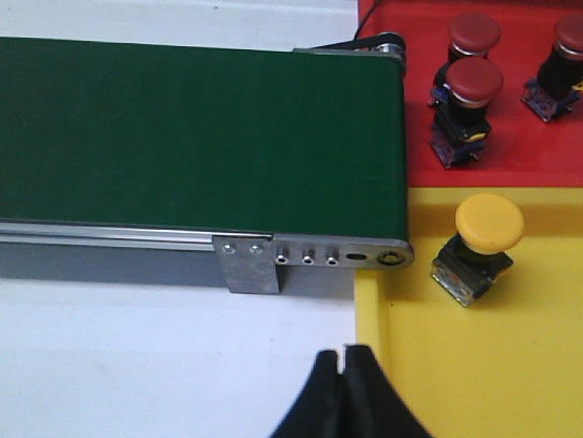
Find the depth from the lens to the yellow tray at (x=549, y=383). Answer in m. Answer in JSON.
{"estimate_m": 0.324}
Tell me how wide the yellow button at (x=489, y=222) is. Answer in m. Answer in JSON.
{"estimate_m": 0.037}
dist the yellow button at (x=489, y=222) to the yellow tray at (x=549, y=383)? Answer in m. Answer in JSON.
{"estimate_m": 0.111}
